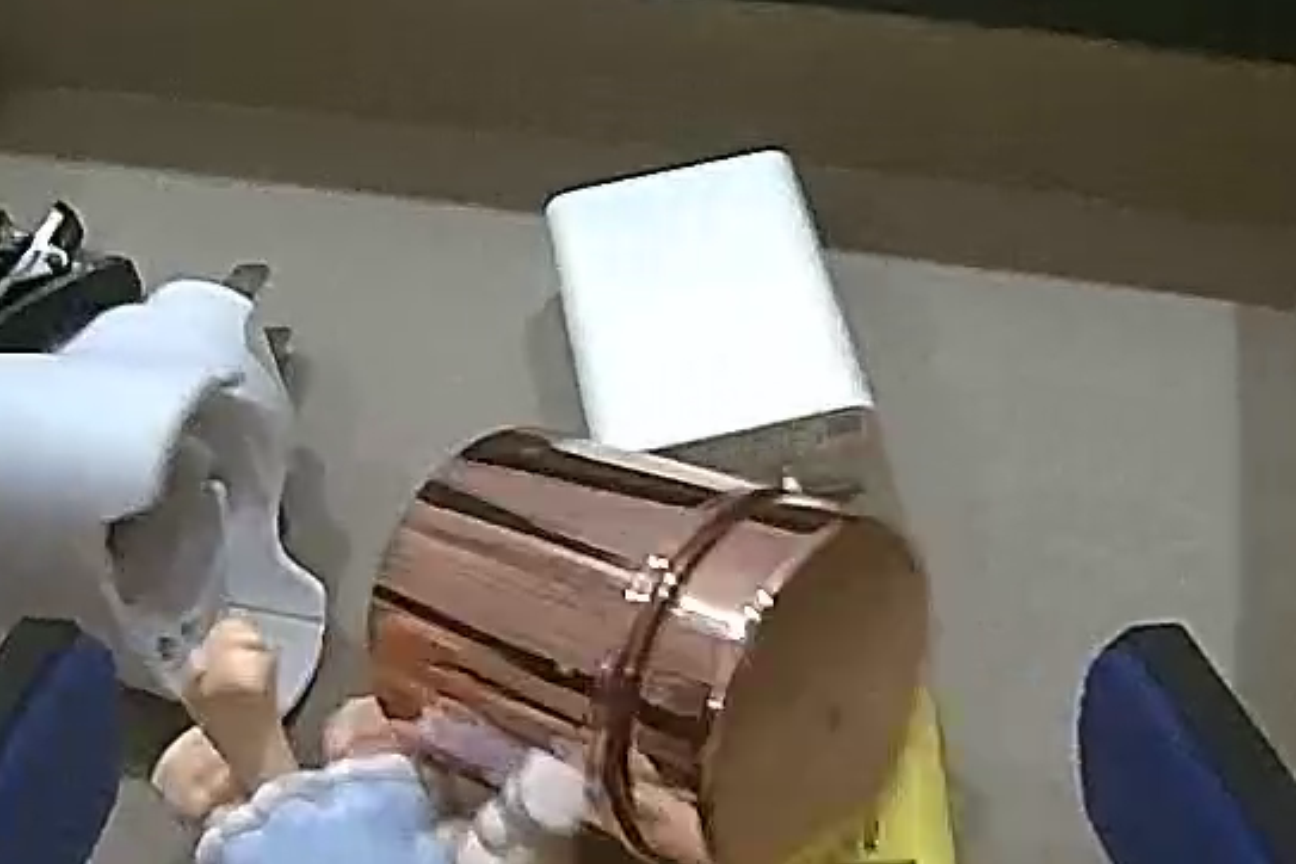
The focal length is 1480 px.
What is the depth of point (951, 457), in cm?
21.8
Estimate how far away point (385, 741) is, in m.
0.17
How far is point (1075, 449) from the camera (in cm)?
21.5
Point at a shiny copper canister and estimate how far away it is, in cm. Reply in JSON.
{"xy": [719, 645], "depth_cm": 14.5}
